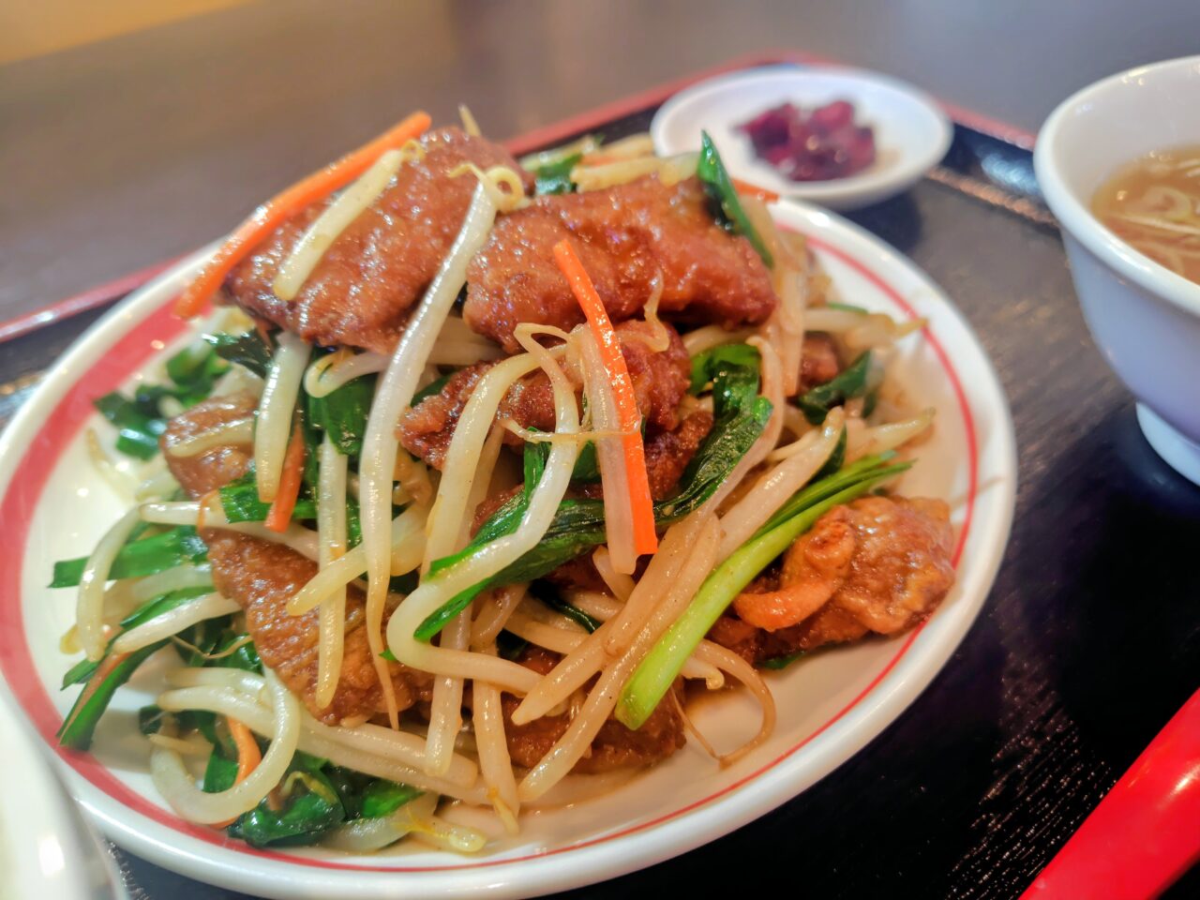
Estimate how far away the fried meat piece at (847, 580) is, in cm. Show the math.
Opposite edges: (709, 637), (955, 573)
Physical size ≈ 4.7 cm
Size in the image = √((955 - 709)² + (637 - 573)²) = 254 px
Focal length ≈ 800 px
Distance from the camera = focal length · physical size / size in the image = 800 · 4.7 / 254 = 14.8 cm
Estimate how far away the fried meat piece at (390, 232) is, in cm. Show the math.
Opposite edges: (452, 126), (310, 342)
Physical size ≈ 5.7 cm
Size in the image = √((452 - 310)² + (342 - 126)²) = 258 px
Distance from the camera = focal length · physical size / size in the image = 800 · 5.7 / 258 = 17.7 cm
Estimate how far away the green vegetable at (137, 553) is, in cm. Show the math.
Opposite edges: (49, 585), (206, 546)
Physical size ≈ 3.2 cm
Size in the image = √((206 - 49)² + (585 - 546)²) = 162 px
Distance from the camera = focal length · physical size / size in the image = 800 · 3.2 / 162 = 15.8 cm
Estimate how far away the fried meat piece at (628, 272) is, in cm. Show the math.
Opposite edges: (462, 309), (771, 277)
Physical size ≈ 6.6 cm
Size in the image = √((771 - 462)² + (309 - 277)²) = 311 px
Distance from the camera = focal length · physical size / size in the image = 800 · 6.6 / 311 = 17.0 cm
